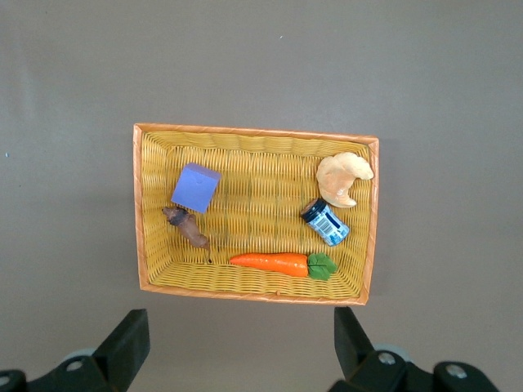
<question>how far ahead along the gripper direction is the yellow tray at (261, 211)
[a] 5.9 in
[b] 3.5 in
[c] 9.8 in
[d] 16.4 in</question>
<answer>[d]</answer>
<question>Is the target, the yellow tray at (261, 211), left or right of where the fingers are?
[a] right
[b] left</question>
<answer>[a]</answer>
